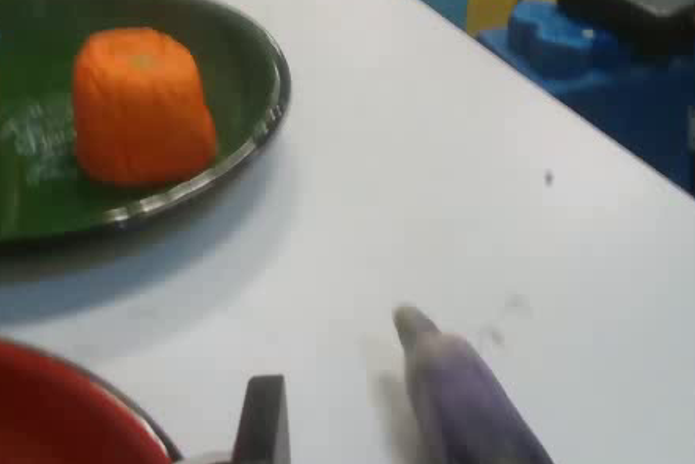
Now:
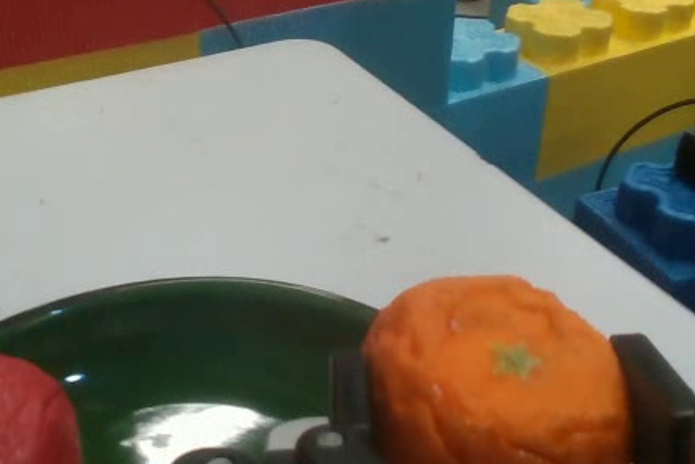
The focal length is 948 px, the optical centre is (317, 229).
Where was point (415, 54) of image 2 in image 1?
out of view
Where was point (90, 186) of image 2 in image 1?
out of view
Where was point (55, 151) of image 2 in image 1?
out of view
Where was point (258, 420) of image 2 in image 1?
hidden
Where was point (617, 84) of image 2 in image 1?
out of view
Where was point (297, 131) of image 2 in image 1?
out of view
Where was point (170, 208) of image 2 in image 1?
out of view
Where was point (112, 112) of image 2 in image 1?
out of view
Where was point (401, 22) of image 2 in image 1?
out of view
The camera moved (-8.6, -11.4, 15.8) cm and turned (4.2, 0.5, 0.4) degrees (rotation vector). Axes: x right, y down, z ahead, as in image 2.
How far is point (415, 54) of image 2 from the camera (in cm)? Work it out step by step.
Match in image 1: out of view, so can't triangulate
Depth by eye ≈ 103.0 cm
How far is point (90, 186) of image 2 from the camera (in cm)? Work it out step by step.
Match in image 1: out of view, so can't triangulate
Depth by eye ≈ 48.1 cm
